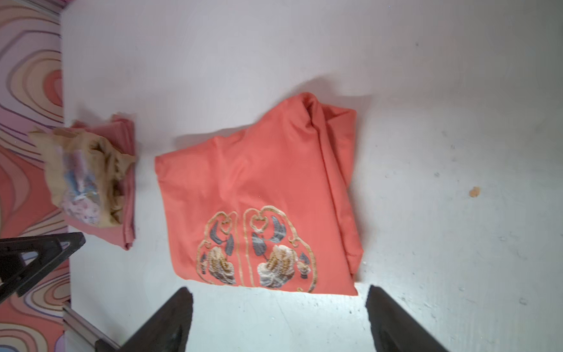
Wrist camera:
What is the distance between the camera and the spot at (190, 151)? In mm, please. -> 295 millimetres
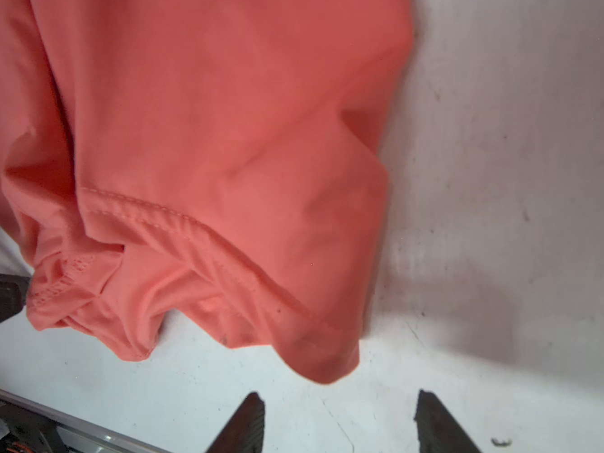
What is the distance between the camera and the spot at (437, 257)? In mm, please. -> 96 millimetres
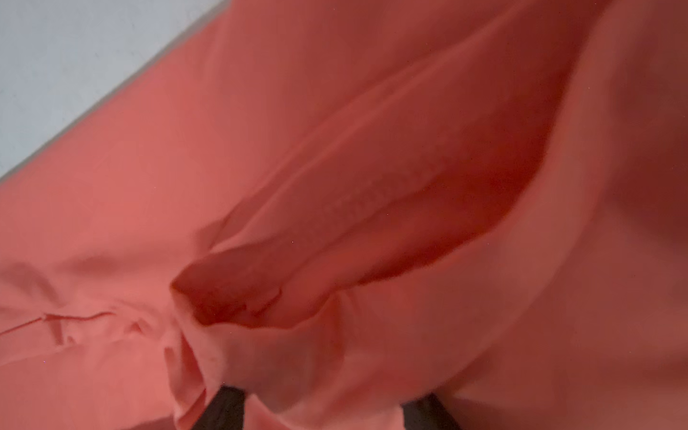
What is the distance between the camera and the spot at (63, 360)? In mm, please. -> 162 millimetres
